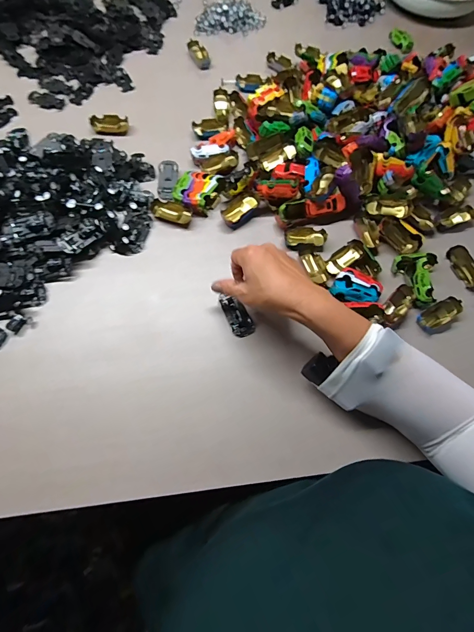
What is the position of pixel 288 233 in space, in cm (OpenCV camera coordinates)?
(8.0, -12.6, 50.6)

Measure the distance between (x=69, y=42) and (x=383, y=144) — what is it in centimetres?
59.9

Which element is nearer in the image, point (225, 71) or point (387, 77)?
point (387, 77)

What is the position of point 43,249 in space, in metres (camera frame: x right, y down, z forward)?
(-0.265, -0.091, 0.452)

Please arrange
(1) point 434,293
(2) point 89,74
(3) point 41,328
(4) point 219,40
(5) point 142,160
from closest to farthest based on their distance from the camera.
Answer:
(3) point 41,328, (1) point 434,293, (5) point 142,160, (2) point 89,74, (4) point 219,40

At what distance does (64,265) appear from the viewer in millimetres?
458

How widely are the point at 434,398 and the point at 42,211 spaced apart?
53.4cm

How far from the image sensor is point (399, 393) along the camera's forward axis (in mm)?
354

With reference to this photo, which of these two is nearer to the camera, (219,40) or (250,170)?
(250,170)

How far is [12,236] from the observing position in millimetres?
443

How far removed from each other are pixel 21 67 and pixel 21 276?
47.2 centimetres

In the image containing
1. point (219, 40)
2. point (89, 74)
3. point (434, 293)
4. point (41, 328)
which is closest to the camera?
point (41, 328)

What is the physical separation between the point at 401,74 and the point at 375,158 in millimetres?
211

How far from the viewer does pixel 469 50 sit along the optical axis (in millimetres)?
672

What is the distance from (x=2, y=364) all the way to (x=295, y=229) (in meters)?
0.442

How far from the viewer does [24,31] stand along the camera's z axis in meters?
0.635

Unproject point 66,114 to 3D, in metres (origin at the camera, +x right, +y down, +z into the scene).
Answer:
(-0.301, -0.357, 0.583)

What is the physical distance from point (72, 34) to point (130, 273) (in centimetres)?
50.3

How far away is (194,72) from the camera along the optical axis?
64.0 centimetres

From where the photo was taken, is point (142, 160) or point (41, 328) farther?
point (142, 160)

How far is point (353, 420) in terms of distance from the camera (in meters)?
0.399

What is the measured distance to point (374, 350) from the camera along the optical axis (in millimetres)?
342

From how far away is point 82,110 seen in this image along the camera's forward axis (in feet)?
1.927
